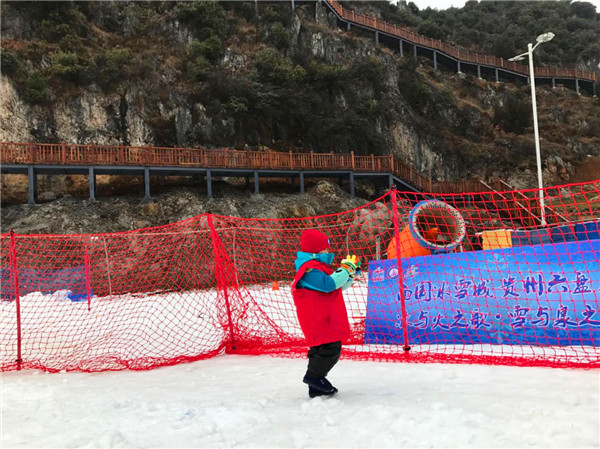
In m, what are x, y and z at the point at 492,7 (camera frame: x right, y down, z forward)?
(25.14, -28.34, 54.12)

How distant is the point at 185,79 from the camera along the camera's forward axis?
24.5 metres

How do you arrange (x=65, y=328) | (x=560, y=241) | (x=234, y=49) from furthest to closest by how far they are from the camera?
1. (x=234, y=49)
2. (x=65, y=328)
3. (x=560, y=241)

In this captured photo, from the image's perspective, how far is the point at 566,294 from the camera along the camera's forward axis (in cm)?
420

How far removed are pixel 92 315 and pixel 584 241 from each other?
8477mm

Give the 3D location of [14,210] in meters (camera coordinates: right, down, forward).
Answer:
(-11.65, -0.57, 16.91)

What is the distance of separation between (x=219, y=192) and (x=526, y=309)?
57.9 feet

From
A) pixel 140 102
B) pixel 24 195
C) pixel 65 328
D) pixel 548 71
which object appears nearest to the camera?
pixel 65 328

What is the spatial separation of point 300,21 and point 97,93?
15.6 meters

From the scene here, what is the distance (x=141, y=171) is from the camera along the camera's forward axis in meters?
18.7

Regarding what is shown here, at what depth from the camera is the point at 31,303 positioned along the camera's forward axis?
10008 mm

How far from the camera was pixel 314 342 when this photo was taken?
3008 mm

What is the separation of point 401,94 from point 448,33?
20.7 metres

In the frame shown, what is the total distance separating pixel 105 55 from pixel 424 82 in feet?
71.5

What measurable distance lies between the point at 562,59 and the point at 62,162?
48.3m

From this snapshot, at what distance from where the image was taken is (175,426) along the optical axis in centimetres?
268

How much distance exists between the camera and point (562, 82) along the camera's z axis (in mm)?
40062

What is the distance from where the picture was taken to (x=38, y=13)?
77.4ft

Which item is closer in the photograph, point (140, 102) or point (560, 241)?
point (560, 241)

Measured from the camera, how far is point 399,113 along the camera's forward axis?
1094 inches

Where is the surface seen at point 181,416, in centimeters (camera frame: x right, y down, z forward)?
(-81, 131, 284)

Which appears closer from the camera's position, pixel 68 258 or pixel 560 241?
pixel 560 241

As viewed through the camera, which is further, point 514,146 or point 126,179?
point 514,146
